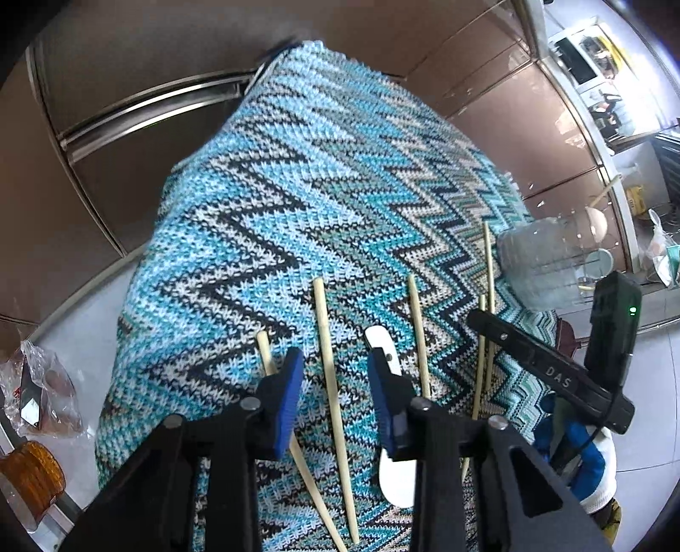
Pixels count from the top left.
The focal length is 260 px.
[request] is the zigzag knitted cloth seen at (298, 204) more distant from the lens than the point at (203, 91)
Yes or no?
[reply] No.
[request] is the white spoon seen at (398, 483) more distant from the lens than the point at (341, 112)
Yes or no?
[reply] No.
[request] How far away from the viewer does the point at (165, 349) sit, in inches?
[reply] Around 4.0 in.
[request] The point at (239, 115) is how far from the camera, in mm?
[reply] Around 152 mm.
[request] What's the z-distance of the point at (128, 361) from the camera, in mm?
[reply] Around 93 mm.
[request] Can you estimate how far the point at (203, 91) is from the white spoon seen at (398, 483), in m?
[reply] Around 0.385 m.
